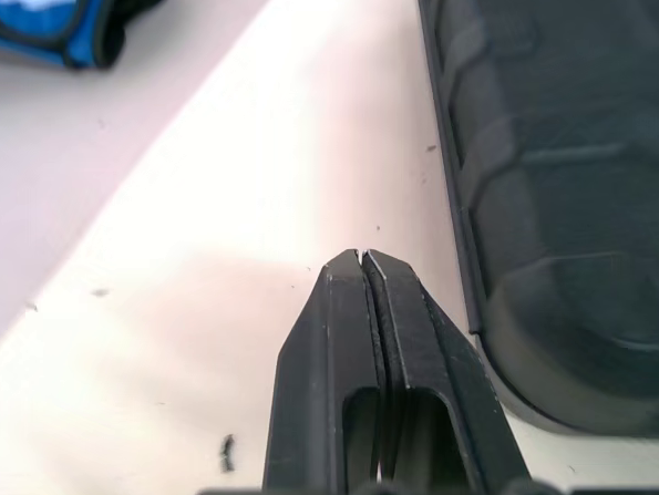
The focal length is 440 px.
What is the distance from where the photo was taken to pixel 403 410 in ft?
0.203

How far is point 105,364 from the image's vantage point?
0.160 metres

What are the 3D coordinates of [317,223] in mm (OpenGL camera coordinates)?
(-5, 9, -170)

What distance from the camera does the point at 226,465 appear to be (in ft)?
0.447

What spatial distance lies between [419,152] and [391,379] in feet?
0.442

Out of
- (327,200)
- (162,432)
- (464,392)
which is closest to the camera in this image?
(464,392)

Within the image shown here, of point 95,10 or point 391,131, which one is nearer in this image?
point 391,131

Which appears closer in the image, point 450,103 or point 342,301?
point 342,301

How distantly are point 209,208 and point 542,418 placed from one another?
0.142 meters

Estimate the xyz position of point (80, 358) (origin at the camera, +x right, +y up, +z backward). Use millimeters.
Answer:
(-93, -42, -164)

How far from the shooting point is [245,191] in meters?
0.186

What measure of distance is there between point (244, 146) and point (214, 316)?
8.3cm

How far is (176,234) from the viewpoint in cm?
18.3

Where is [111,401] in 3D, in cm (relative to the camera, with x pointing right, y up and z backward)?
(-7.6, -5.4, -15.2)

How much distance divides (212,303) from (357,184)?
73 millimetres

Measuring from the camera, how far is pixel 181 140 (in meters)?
0.215

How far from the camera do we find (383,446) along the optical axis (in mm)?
66

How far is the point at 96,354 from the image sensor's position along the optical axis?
162mm

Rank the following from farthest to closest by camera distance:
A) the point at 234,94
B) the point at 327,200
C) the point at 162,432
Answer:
the point at 234,94 → the point at 327,200 → the point at 162,432

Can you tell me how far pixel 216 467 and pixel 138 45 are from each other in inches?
9.87

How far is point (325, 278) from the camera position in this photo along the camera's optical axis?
79 mm

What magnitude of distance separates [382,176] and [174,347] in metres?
0.102

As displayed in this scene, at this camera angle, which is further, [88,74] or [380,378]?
[88,74]
